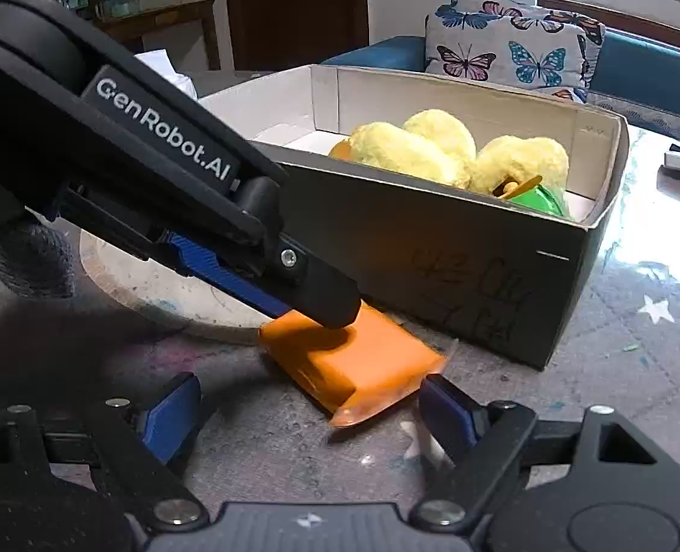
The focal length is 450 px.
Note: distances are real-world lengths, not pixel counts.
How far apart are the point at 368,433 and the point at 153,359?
4.06 inches

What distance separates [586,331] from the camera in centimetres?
19.5

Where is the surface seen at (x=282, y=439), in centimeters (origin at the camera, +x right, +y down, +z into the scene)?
(-2.1, 6.1, 16.0)

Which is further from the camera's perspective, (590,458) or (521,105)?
(521,105)

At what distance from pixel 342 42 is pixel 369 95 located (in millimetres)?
2122

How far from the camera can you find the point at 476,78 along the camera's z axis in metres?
1.404

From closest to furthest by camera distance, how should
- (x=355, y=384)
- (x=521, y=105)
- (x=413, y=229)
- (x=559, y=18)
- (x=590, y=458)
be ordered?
(x=590, y=458) → (x=355, y=384) → (x=413, y=229) → (x=521, y=105) → (x=559, y=18)

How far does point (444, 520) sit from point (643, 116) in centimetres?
188.7

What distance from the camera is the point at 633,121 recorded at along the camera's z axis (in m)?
1.399

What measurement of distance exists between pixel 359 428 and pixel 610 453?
0.103 meters

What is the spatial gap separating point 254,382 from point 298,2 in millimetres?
2529

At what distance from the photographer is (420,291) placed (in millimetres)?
194

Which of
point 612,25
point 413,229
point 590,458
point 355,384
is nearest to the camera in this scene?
point 590,458

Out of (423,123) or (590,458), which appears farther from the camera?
(423,123)

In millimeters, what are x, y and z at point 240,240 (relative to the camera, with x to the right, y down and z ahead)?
(-23, -8, 105)

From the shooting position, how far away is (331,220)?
198 mm

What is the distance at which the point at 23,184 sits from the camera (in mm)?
94

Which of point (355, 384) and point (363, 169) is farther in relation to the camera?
point (363, 169)

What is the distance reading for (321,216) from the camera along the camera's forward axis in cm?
20.2

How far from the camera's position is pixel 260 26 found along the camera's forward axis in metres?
2.323

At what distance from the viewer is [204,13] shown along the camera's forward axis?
217.9 cm

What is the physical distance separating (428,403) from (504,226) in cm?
6.9

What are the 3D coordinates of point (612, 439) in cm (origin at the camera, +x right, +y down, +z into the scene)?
(5.7, 3.4, 7.7)
